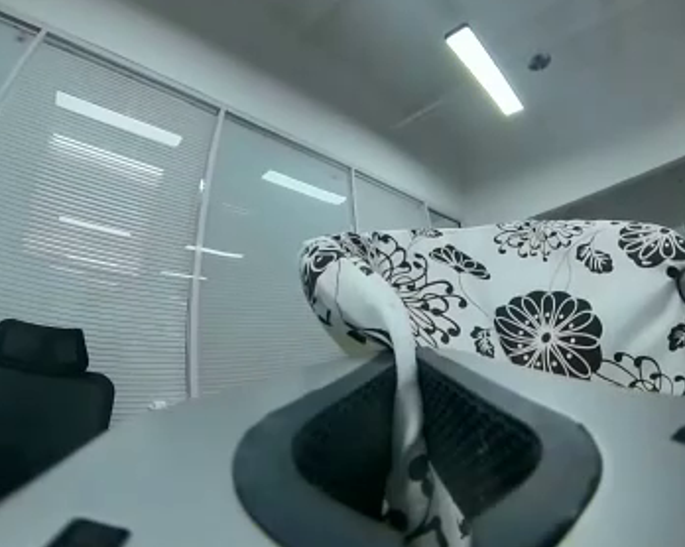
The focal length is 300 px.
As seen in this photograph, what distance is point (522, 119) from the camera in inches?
122.07

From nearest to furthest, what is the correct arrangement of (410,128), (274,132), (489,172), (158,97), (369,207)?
(158,97), (274,132), (369,207), (410,128), (489,172)

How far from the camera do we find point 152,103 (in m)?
1.178

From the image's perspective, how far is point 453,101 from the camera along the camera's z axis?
286.9cm

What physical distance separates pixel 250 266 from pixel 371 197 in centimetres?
98.8

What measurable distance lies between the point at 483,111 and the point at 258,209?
3.216m

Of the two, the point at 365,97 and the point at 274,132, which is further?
the point at 365,97

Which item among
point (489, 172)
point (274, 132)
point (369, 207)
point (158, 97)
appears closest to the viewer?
point (158, 97)

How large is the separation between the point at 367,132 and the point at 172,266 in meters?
1.608

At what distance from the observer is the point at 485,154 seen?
10.784 feet

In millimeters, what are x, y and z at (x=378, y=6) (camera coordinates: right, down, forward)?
(274, -2655, 2196)

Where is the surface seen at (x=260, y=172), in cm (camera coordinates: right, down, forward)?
(-45.8, -53.3, 154.9)

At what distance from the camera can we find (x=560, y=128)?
2.945m

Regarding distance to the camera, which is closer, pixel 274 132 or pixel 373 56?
pixel 274 132

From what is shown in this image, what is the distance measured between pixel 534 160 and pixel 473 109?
3.629ft

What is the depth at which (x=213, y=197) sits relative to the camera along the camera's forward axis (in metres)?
1.395

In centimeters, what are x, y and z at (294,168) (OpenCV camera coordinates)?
(-29.7, -60.6, 167.5)

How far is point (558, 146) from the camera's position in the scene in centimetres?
296.1

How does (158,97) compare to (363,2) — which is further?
(363,2)

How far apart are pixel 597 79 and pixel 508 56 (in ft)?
4.077

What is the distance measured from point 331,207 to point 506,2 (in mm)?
2717

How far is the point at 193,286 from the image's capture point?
52.67 inches

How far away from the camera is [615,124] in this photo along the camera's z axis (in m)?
2.420
